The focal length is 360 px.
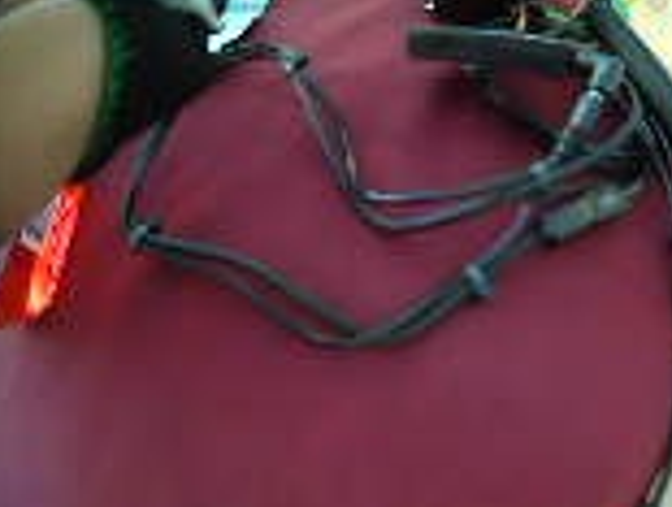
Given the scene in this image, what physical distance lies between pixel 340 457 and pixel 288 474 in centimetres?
2.0

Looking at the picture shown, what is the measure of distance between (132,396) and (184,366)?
0.031 m

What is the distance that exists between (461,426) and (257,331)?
79mm

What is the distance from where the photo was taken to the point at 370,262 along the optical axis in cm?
13.2

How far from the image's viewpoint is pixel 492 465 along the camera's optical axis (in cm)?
9.4

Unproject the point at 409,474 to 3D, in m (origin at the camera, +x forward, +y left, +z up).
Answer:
(0.099, -0.021, -0.072)

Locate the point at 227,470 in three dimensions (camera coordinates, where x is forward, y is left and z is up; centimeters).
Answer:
(11.1, 4.4, -7.4)

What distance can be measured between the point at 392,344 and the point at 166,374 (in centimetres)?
9.0

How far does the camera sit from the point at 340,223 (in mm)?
140

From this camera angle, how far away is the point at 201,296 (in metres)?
0.136

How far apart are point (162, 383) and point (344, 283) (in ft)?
0.273

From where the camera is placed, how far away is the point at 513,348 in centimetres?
10.9

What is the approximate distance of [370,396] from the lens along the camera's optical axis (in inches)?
4.36

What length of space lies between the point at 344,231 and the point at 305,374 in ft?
0.180

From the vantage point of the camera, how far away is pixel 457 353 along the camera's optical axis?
11.2 centimetres

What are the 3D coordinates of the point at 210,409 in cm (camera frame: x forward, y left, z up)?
(12.0, 4.9, -5.4)

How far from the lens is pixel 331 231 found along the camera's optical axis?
139 mm

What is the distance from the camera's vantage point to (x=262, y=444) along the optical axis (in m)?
0.112
